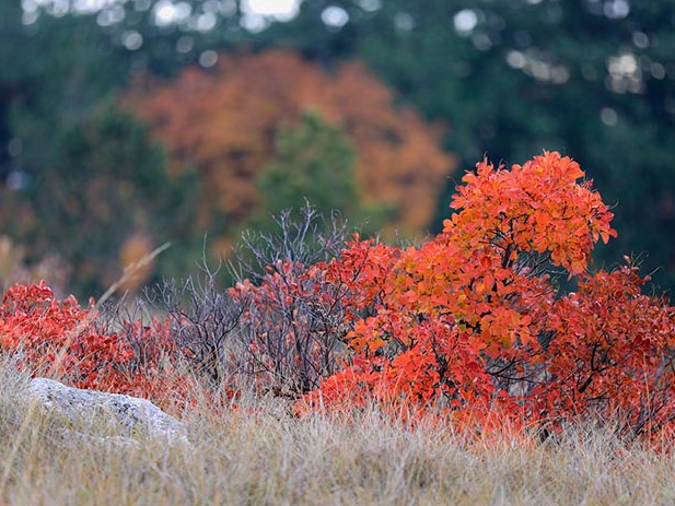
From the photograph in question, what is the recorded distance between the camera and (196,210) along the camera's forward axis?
39234mm

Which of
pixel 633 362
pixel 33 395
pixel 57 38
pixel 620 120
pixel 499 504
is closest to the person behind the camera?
pixel 499 504

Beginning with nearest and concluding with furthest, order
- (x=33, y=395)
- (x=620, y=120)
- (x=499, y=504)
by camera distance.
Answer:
(x=499, y=504)
(x=33, y=395)
(x=620, y=120)

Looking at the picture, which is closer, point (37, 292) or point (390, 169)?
point (37, 292)

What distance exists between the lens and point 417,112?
170 ft

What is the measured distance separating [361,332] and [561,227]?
4.40ft

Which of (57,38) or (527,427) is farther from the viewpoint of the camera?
(57,38)

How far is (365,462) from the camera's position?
8.47 metres

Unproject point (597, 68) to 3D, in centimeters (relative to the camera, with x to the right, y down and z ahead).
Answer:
(665, -472, 5035)

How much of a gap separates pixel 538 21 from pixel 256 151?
8615 mm

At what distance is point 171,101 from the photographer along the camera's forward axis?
52615 millimetres

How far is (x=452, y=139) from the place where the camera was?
166 ft

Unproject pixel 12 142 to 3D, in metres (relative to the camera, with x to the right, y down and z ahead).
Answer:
(-9.45, -3.21, 57.26)

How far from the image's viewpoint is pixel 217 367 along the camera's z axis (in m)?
11.9

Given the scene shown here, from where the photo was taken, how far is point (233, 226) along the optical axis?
4414 centimetres

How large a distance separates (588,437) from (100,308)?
167 inches

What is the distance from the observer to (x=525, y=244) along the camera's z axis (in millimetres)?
10801

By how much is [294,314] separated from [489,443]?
2695 mm

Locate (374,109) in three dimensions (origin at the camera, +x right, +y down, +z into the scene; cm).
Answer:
(96, -368, 5058)

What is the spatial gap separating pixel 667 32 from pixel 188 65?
49.1ft

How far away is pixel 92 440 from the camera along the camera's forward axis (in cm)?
862

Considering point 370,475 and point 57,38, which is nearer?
point 370,475

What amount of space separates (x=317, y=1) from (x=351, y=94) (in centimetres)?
968
